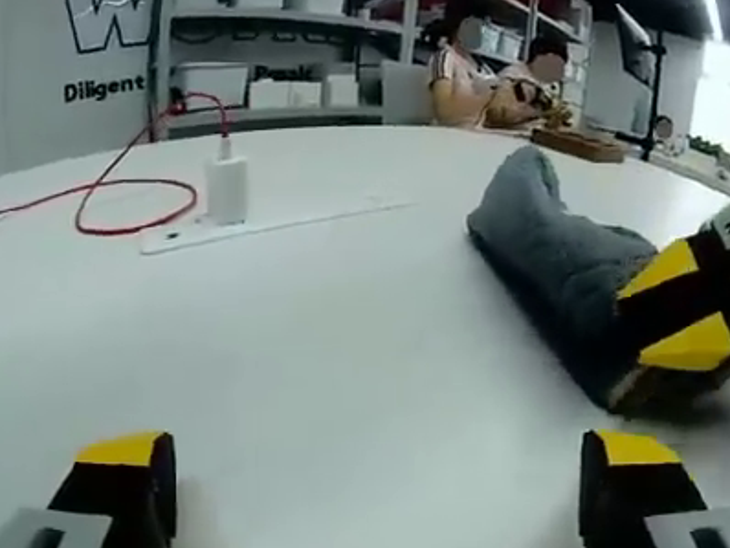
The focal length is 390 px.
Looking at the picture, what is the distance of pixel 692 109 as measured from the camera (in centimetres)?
344.6

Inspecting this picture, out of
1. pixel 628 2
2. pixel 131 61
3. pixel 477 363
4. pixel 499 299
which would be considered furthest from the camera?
pixel 628 2

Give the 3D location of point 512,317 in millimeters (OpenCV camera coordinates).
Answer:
(93, 28, 233)

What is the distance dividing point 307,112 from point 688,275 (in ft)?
7.54

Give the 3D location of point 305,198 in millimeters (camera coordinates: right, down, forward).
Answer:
(-65, -81, 414)

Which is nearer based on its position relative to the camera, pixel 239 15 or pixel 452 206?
pixel 452 206

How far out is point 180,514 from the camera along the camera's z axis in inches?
4.18

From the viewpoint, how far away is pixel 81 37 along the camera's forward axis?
1497mm

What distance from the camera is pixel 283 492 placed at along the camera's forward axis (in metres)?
0.12

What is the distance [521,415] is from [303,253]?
197 mm

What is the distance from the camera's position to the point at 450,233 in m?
0.35

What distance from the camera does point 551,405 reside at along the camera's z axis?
0.17m

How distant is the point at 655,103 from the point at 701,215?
1.41m

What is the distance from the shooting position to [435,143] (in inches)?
34.12

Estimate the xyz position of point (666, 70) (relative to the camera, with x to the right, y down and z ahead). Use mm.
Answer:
(4140, -2800, 3581)

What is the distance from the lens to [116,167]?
0.54 m

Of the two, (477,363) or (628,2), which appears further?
(628,2)

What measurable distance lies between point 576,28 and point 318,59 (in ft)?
10.97

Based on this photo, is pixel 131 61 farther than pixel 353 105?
No

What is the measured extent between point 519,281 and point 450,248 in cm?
7.0

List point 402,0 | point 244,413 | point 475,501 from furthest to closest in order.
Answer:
point 402,0
point 244,413
point 475,501

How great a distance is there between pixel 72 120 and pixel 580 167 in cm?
252.1

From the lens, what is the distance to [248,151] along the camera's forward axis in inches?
25.64
